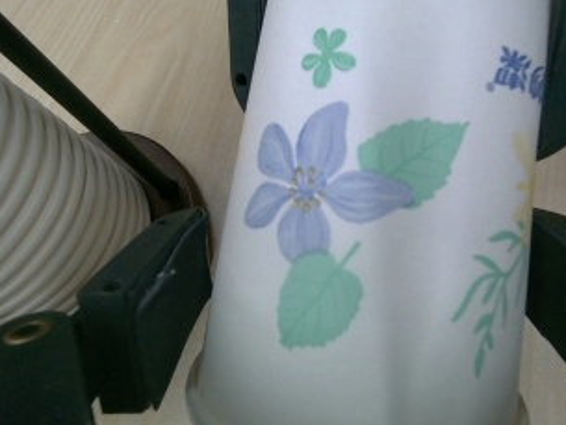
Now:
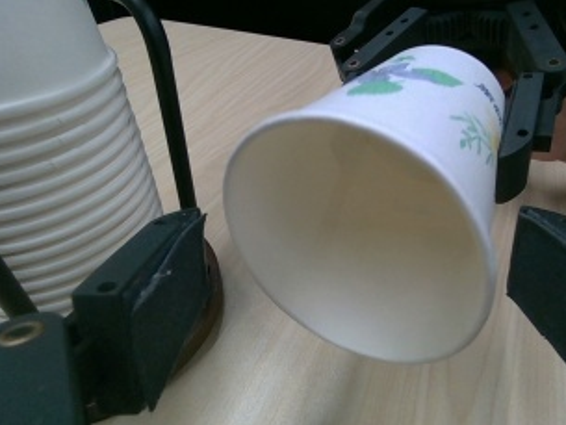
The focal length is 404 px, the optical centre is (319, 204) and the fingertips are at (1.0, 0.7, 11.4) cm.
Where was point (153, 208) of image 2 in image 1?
[63, 144]
